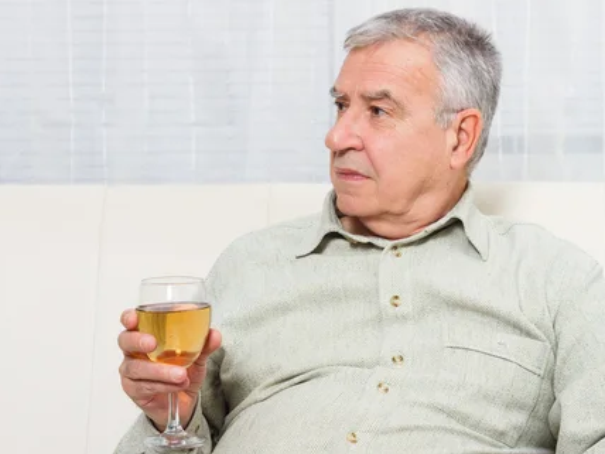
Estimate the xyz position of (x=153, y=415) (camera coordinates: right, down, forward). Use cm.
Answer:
(-22, 27, 171)

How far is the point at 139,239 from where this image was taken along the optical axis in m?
2.15

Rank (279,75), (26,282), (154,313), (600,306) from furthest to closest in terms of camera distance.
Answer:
(279,75) → (26,282) → (600,306) → (154,313)

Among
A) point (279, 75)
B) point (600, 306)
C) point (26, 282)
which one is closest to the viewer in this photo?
point (600, 306)

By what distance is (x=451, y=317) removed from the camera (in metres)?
1.86

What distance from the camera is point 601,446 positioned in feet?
5.51

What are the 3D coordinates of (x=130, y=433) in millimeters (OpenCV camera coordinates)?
(-265, 319, 1823)

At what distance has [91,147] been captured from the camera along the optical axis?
265 cm

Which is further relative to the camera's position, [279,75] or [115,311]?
[279,75]

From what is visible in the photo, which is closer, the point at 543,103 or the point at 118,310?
the point at 118,310

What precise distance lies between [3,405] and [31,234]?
312 millimetres

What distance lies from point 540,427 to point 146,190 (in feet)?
2.78

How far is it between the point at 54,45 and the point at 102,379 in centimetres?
90

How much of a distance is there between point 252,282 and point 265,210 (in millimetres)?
232

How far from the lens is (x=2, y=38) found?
266 cm

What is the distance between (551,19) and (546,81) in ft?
0.43

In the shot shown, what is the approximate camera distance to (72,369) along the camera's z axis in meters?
2.08

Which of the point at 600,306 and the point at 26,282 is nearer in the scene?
the point at 600,306

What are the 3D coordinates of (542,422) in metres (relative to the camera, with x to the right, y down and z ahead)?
(0.38, 0.31, 1.84)

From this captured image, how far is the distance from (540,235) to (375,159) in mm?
305

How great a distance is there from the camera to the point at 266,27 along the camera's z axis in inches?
101

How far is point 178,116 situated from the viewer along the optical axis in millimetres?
2618

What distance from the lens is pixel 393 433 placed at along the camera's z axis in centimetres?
176
